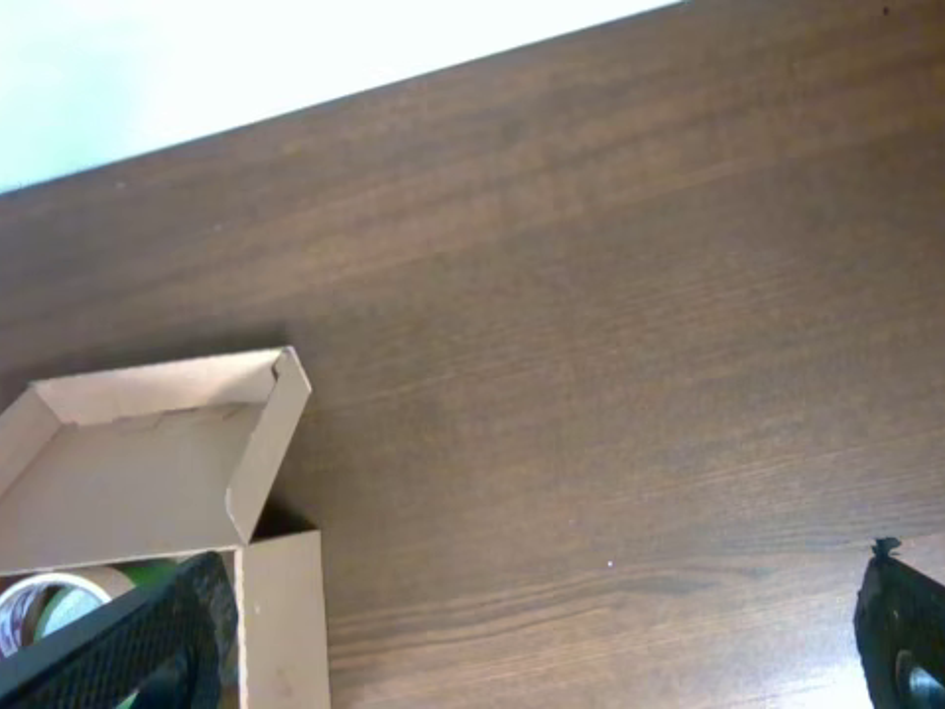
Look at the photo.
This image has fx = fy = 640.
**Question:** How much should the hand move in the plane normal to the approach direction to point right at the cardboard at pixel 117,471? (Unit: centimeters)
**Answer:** left by 29.1 centimeters, down by 17.8 centimeters

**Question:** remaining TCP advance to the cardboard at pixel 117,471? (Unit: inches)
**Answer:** 11.0 inches

